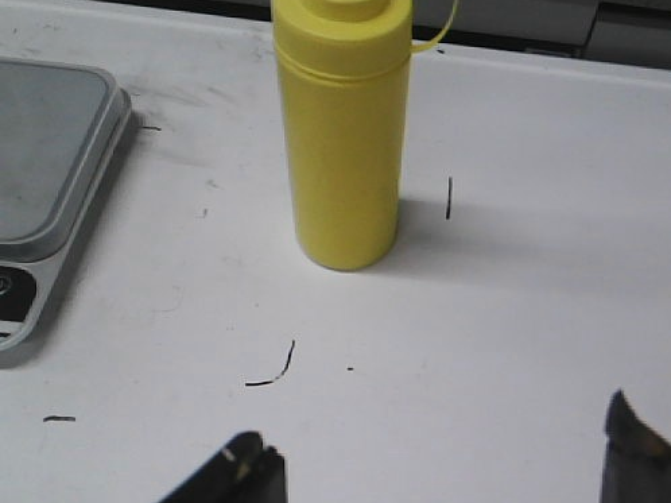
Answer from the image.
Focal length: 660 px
If I want the jaws centered on the bottle at 340,135 vertically in the wrist view, how far up or down do I go? Give it in metres. Answer in JSON. Use signs: + is up. -> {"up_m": 0.031}
Left/right offset of the bottle at 340,135 with respect to the end effector? Give it in metres. Answer in JSON. Count left as positive. -> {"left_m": 0.045}
